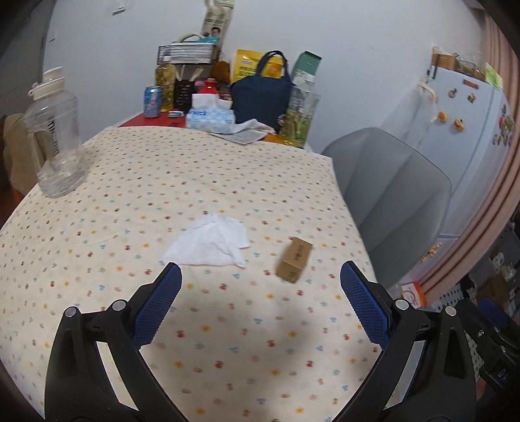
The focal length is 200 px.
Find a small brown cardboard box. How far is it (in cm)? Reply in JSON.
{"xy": [294, 264], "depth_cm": 21.3}
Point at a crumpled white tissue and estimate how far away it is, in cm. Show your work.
Pixel: (210, 244)
Edge pixels: (177, 238), (250, 241)
Apparent size = sqrt((250 - 177)^2 + (241 - 238)^2) = 73 px
Real size ≈ 9.1 cm
Depth = focal length * real size / apparent size = 200 * 9.1 / 73 = 24.9 cm
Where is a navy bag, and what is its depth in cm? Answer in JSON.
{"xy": [262, 94], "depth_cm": 56.8}
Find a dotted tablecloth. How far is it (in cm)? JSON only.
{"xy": [195, 182], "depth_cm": 33.6}
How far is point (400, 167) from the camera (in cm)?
52.4
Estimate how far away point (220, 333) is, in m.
0.164
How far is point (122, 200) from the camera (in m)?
0.264
